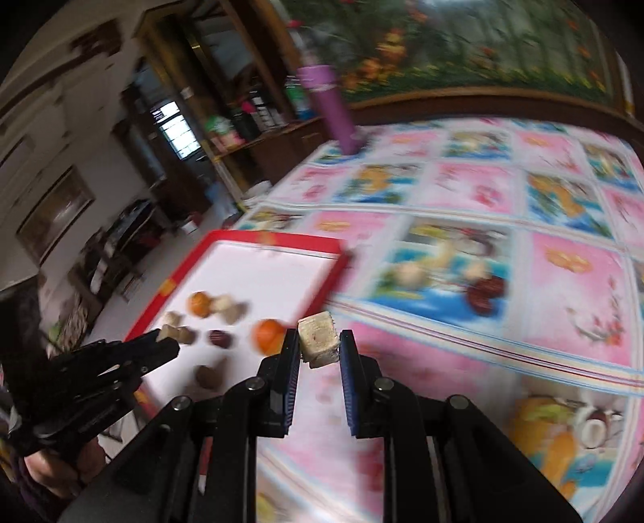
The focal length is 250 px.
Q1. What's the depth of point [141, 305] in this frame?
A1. Close to 221.1 cm.

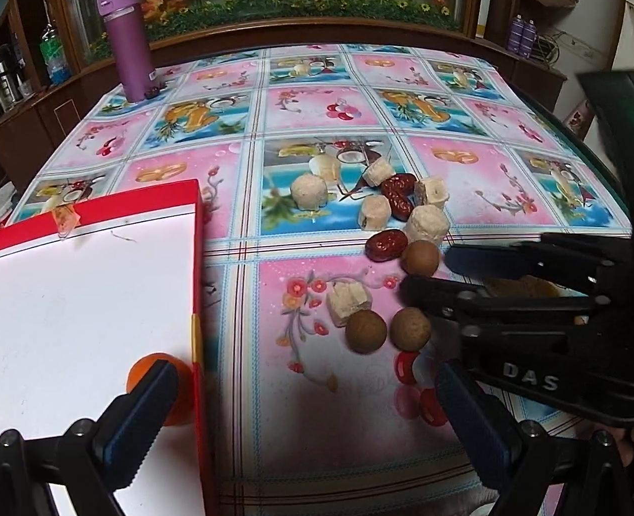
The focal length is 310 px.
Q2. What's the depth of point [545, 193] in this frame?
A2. Close to 25.3 cm.

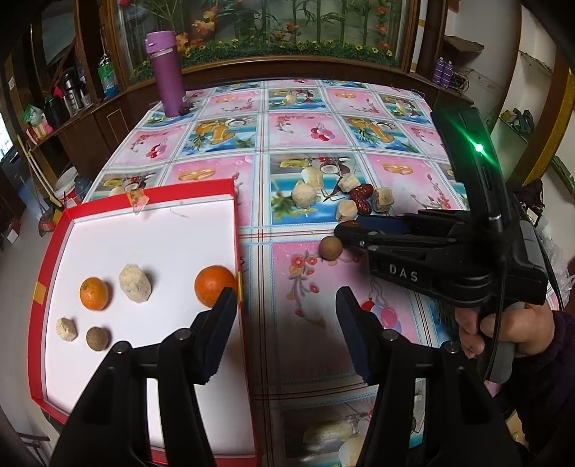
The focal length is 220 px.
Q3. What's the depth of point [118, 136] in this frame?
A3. Close to 101.2 cm.

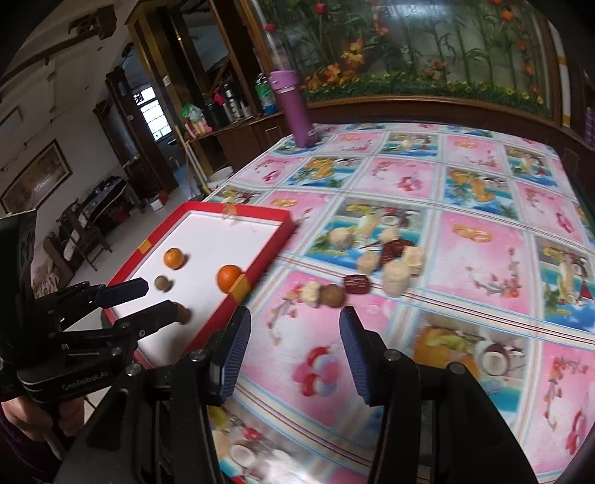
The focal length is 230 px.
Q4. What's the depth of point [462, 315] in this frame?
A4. Close to 15.8 cm.

